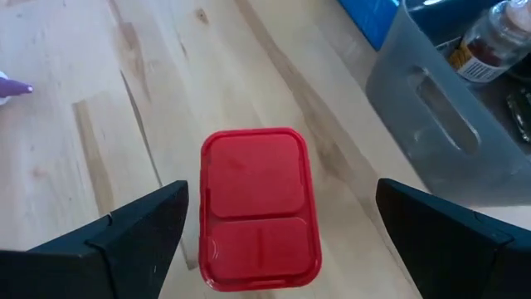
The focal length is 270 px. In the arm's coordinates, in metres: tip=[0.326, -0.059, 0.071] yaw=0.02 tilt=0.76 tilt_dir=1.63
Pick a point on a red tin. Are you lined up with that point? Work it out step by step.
Red tin: pixel (259, 208)
Spot straight below the gripper: (290, 194)
Offset right in the picture ≈ -0.013 m
Offset up in the picture ≈ -0.006 m
Picture right, in the arm's axes = (cos(yaw), sin(yaw)) = (cos(0.02), sin(0.02)) = (1.000, 0.020)
Picture up, in the arm's axes = (-sin(yaw), cos(yaw)) = (-0.020, 1.000)
Move = offset right × picture right + offset up × picture up = -0.013 × (1.000, 0.020) + (-0.006) × (-0.020, 1.000) = (-0.013, -0.006) m
New position = tip + move = (0.326, -0.059) + (-0.013, -0.006) = (0.313, -0.065) m
Distance to move = √((-0.013)² + (-0.006)²) = 0.014 m
Lined up (within 0.02 m)? 0.014 < 0.02, so yes
